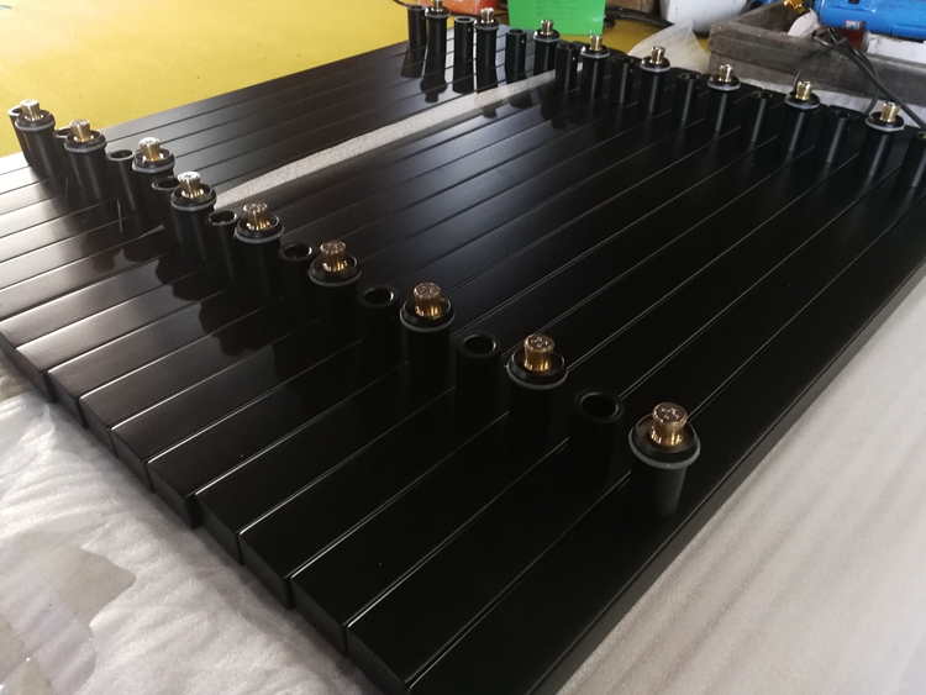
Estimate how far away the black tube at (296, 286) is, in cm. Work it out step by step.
Edges: (298, 242), (298, 317)
Real size ≈ 5.2 cm
Size in the image = 317 - 242 = 75 px
Focal length ≈ 720 px
Depth = focal length · real size / size in the image = 720 · 5.2 / 75 = 49.9 cm
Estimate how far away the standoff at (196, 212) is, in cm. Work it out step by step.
Edges: (198, 173), (189, 259)
Real size ≈ 6.7 cm
Size in the image = √((198 - 189)² + (259 - 173)²) = 86 px
Depth = focal length · real size / size in the image = 720 · 6.7 / 86 = 56.1 cm
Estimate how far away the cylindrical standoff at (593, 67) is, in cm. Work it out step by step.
Edges: (595, 34), (594, 99)
Real size ≈ 7.7 cm
Size in the image = √((595 - 594)² + (99 - 34)²) = 65 px
Depth = focal length · real size / size in the image = 720 · 7.7 / 65 = 85.3 cm
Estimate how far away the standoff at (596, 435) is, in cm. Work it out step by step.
Edges: (601, 390), (586, 481)
Real size ≈ 5.1 cm
Size in the image = √((601 - 586)² + (481 - 390)²) = 92 px
Depth = focal length · real size / size in the image = 720 · 5.1 / 92 = 39.9 cm
